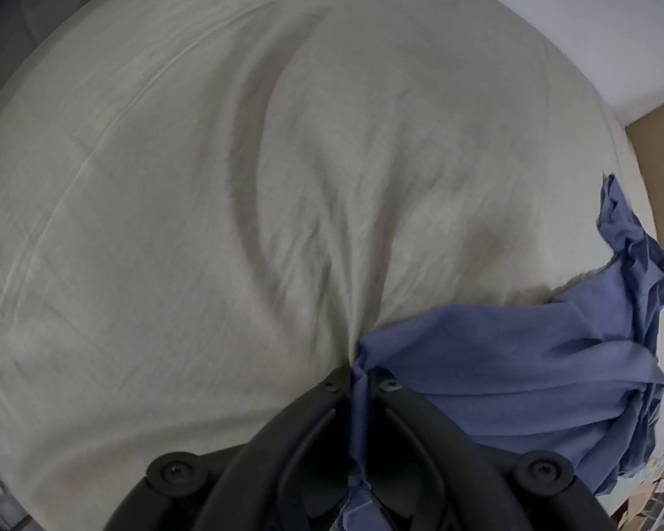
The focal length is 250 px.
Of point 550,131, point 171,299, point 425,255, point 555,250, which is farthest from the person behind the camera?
point 550,131

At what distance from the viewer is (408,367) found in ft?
0.350

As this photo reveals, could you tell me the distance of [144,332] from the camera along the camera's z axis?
85mm

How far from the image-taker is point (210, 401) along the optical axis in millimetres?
85

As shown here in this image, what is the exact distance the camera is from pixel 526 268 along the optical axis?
0.402ft

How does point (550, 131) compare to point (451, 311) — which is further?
point (550, 131)

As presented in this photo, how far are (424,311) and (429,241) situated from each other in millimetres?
33

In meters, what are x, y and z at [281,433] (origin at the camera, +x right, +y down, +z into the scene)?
(-0.016, 0.049, 0.063)

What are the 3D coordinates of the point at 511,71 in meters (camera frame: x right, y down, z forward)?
(0.194, -0.222, 0.179)

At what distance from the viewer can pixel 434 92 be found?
0.137m

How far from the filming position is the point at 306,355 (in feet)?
0.308

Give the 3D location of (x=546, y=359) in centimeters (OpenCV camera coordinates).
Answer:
(12.8, 5.8, 10.9)

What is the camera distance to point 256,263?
9.8 cm

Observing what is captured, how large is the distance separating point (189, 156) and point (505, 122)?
0.710 feet

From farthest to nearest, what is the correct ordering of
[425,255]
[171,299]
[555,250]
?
[555,250] > [425,255] > [171,299]

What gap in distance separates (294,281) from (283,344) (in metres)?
0.025

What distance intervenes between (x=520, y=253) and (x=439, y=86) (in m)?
0.128

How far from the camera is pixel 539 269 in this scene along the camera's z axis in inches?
4.91

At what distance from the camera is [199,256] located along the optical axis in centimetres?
9.5

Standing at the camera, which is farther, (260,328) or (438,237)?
(438,237)

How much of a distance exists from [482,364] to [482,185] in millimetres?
101

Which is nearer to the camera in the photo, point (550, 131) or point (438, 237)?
point (438, 237)
